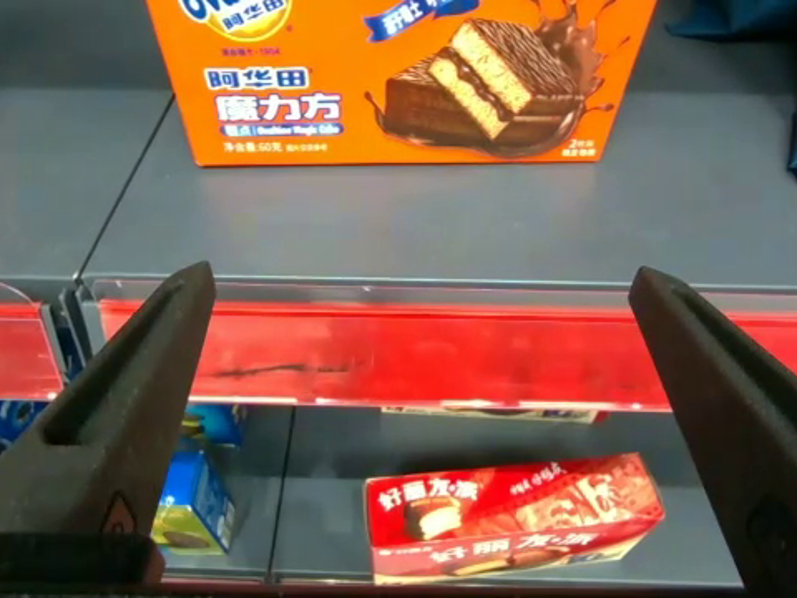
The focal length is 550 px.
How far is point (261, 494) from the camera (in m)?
0.544
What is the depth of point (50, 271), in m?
0.197
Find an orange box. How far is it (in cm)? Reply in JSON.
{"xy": [321, 82], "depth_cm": 20.6}
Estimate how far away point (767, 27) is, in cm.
28.9
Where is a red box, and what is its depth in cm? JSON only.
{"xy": [495, 520], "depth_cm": 43.5}
